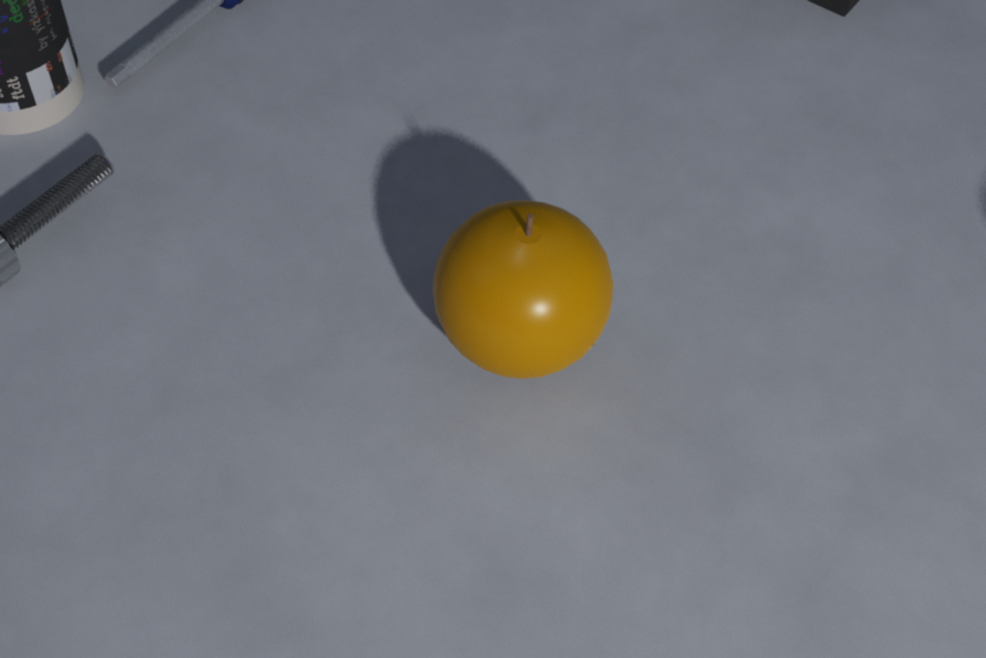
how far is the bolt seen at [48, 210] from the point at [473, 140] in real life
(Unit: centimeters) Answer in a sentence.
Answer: The bolt seen at [48, 210] lies at a distance from the point at [473, 140] of about 19.9 cm.
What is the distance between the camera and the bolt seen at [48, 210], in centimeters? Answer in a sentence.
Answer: The bolt seen at [48, 210] lies at roughly 53.5 cm from the camera.
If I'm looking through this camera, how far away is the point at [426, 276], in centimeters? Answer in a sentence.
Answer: The estimated depth of the point at [426, 276] from the camera is 54.3 cm.
